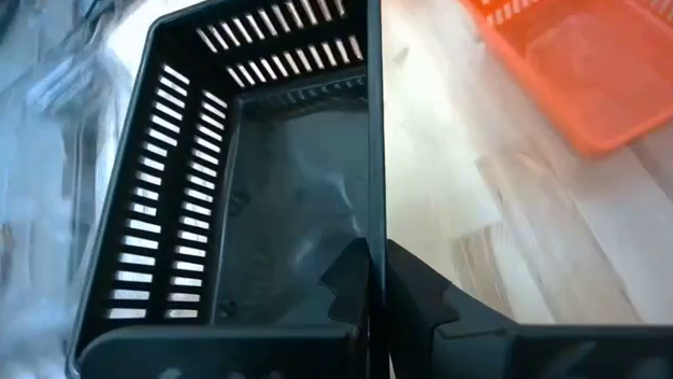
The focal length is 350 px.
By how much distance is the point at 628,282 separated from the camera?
20.4cm

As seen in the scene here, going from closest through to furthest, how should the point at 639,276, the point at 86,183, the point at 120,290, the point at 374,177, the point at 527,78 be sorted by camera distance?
the point at 374,177 < the point at 120,290 < the point at 639,276 < the point at 527,78 < the point at 86,183

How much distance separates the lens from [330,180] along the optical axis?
0.17m

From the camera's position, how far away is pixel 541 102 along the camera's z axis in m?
0.25

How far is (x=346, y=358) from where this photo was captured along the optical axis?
0.04 metres

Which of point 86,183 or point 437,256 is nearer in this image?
point 437,256

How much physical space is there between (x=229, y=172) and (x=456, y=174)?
0.17 meters

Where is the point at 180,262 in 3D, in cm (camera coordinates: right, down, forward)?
(-7.4, 3.4, 16.5)

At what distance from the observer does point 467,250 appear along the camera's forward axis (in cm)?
24.9

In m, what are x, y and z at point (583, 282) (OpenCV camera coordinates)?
(0.155, 0.058, 0.213)

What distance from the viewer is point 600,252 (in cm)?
21.4

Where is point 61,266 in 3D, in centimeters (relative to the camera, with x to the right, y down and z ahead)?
(-34.1, 9.6, 43.1)

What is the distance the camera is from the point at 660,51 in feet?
0.74

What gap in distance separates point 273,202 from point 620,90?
0.24 m

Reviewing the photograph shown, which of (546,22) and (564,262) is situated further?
(546,22)

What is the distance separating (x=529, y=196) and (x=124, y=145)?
9.65 inches

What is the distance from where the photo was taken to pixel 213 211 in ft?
0.60

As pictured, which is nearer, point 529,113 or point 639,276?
point 639,276

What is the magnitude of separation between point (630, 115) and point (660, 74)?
0.03 metres

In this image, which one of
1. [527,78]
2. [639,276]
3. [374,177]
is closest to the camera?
[374,177]

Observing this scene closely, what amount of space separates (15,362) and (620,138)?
2.142ft

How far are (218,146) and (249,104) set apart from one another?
31 mm

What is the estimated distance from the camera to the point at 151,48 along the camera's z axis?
0.17 m
